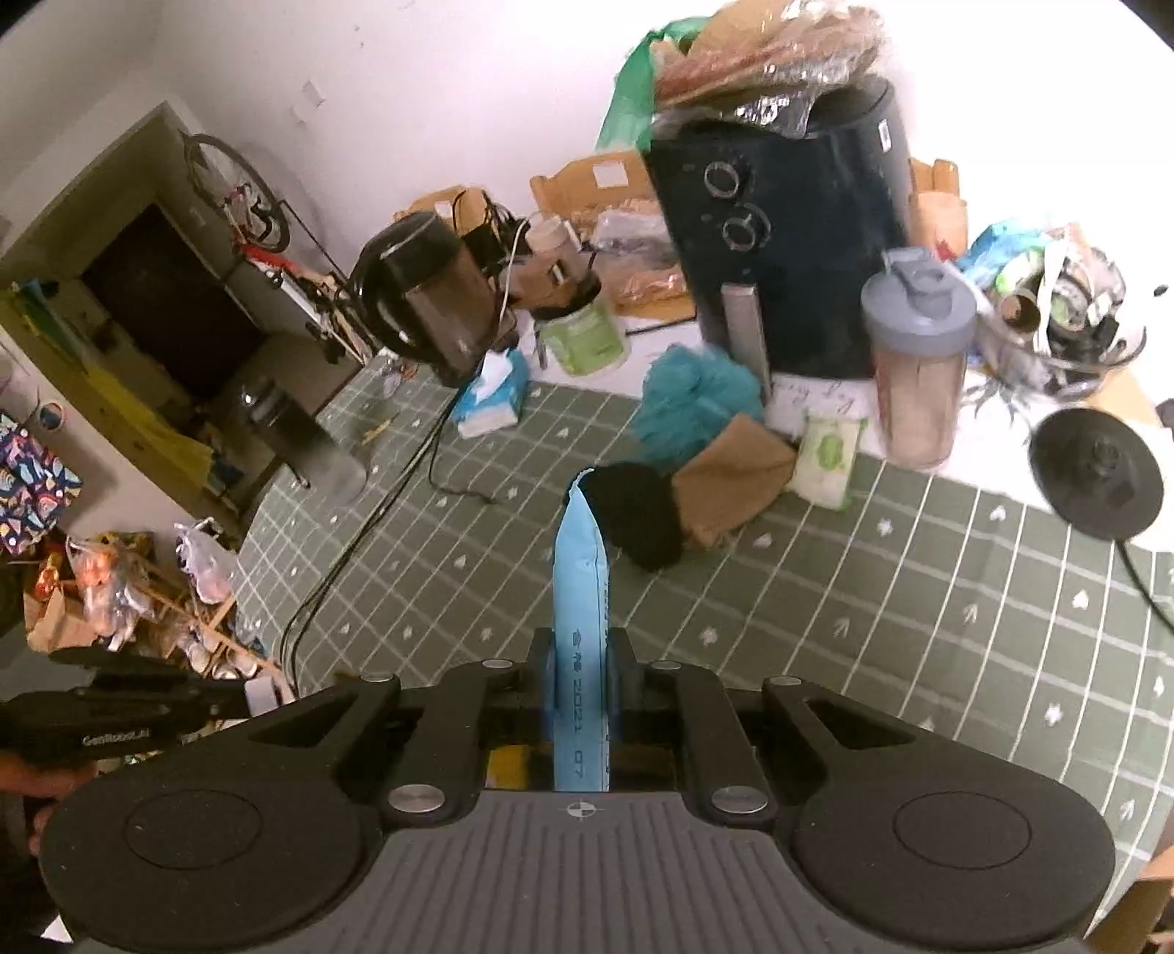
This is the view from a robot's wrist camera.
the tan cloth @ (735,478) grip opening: 7 cm.
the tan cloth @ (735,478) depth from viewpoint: 46 cm.
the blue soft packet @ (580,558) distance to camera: 14 cm.
